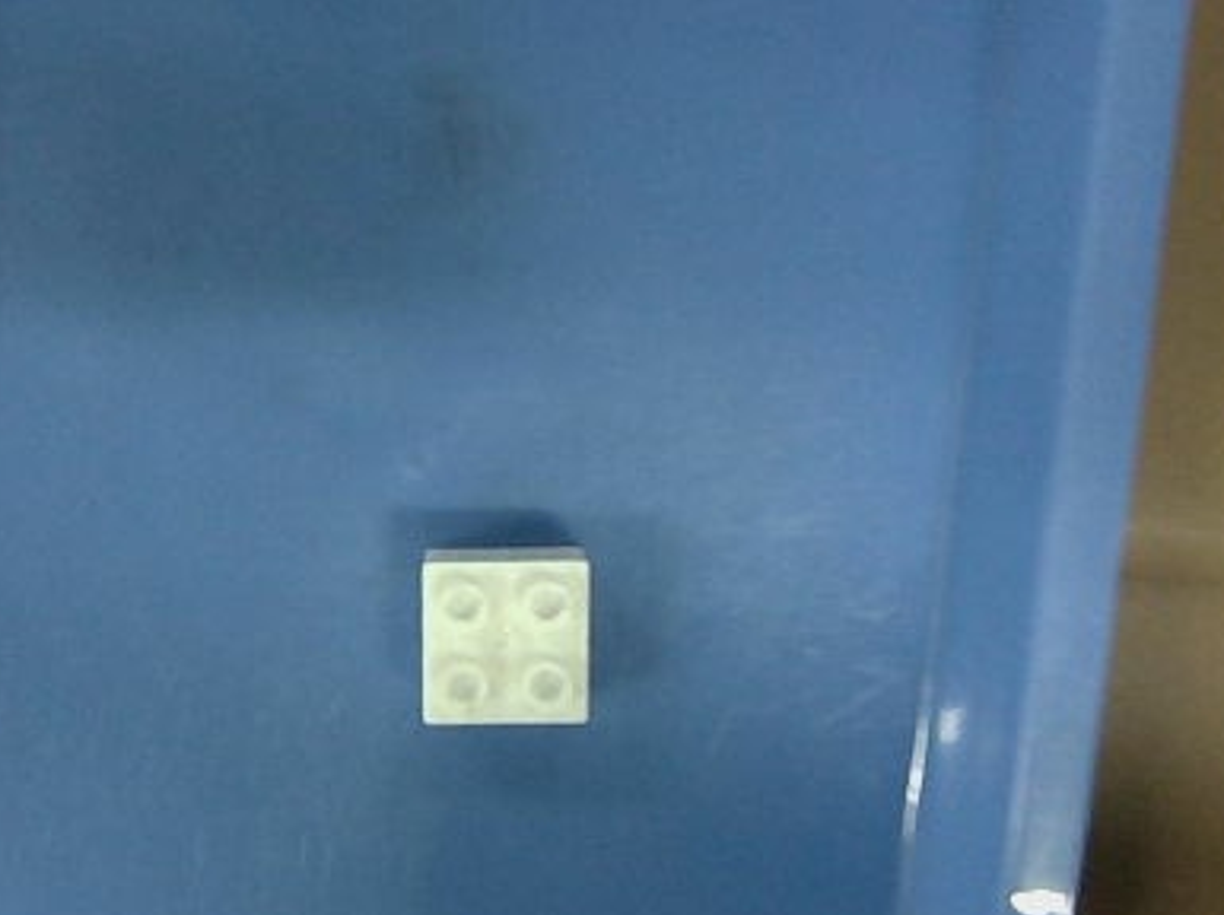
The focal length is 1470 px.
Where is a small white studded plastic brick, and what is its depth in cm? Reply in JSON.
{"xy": [503, 611], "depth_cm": 28.2}
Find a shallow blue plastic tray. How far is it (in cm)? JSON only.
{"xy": [287, 144], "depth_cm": 29.2}
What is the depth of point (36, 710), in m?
0.30
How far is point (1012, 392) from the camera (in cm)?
28.7
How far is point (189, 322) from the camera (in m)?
0.30
